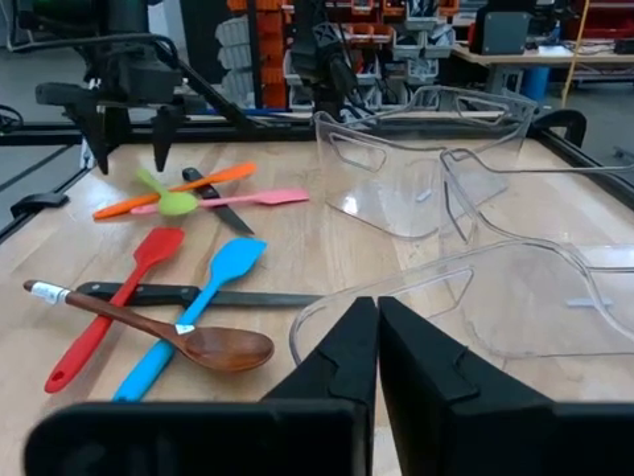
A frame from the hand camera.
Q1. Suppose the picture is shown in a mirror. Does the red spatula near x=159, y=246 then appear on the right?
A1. Yes.

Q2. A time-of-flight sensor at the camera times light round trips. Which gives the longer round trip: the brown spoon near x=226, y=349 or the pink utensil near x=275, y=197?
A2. The pink utensil.

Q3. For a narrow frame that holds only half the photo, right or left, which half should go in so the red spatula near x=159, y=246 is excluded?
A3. Right.

